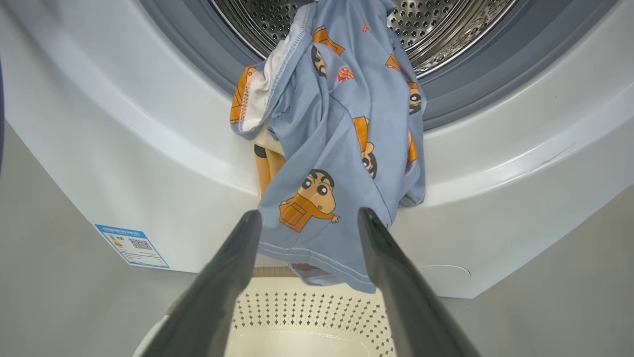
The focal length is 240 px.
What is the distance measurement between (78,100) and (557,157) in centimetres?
38.6

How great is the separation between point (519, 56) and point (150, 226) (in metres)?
0.39

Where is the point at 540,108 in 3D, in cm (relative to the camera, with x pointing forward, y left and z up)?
(17.4, -17.0, 4.9)

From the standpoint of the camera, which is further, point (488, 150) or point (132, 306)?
point (132, 306)

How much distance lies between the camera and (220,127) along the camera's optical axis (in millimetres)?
202

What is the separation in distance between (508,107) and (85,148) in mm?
347

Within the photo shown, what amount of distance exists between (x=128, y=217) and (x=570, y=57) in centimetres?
43.0

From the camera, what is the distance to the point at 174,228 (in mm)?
288

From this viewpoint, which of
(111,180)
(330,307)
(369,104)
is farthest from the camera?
(330,307)

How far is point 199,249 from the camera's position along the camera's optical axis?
1.049 feet

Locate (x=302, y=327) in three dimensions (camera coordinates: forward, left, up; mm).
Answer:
(360, 17, -231)

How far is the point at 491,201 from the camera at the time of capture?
0.23 metres

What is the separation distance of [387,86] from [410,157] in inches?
2.08

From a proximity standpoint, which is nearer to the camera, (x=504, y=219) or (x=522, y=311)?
(x=504, y=219)

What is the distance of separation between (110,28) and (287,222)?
17.3cm

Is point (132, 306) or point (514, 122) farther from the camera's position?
point (132, 306)

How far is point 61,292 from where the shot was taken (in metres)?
0.37

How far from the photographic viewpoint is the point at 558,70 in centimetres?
15.4

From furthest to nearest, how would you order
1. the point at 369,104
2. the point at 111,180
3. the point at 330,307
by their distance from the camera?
the point at 330,307 > the point at 111,180 > the point at 369,104

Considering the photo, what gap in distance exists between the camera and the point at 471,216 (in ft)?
0.80

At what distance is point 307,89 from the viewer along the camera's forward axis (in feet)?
0.53

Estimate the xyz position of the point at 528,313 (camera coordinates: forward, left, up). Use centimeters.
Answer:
(41.0, -38.2, -24.9)

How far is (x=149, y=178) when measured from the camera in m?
0.23
